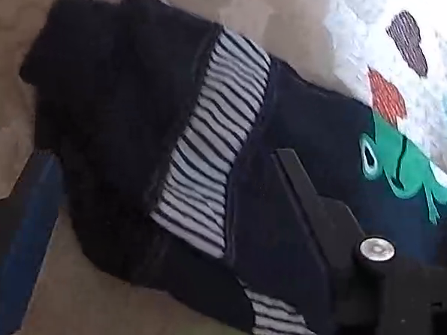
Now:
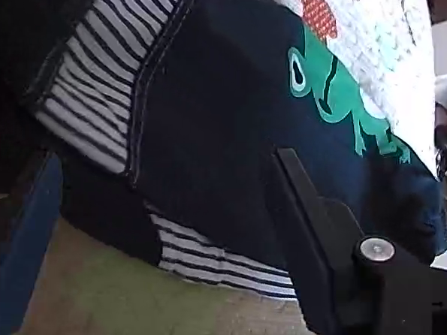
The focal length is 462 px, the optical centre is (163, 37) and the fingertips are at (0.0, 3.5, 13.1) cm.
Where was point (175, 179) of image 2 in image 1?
[264, 259]
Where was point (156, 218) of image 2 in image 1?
[249, 292]
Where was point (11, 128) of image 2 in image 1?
[132, 228]
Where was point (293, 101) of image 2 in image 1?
[367, 183]
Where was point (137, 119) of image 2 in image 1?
[231, 213]
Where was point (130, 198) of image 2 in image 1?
[227, 277]
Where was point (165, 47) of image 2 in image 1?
[251, 151]
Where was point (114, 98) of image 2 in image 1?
[212, 197]
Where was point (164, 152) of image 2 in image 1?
[254, 237]
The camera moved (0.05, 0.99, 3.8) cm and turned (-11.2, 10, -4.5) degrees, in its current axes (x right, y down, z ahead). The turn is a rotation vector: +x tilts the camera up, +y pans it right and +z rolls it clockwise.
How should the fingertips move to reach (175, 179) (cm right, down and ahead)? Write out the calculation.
Match in image 1: (264, 259)
Lens distortion: too large to triangulate
Depth by eye ≈ 19.0 cm
Right of the camera ≈ 0.5 cm
Down from the camera ≈ 6.0 cm
From the fingertips = (right, down, depth) - fingertips = (0.5, 6.0, 19.0) - (0.0, 3.5, 13.1) = (0.5, 2.5, 5.9) cm
Between the fingers? no
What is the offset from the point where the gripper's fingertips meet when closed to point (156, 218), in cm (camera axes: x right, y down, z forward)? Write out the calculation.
Match in image 1: (249, 292)
Lens distortion: too large to triangulate
Depth by eye ≈ 18.2 cm
Right of the camera ≈ -0.3 cm
Down from the camera ≈ 7.5 cm
From the fingertips = (right, down, depth) - fingertips = (-0.3, 7.5, 18.2) - (0.0, 3.5, 13.1) = (-0.3, 4.0, 5.1) cm
Between the fingers? no
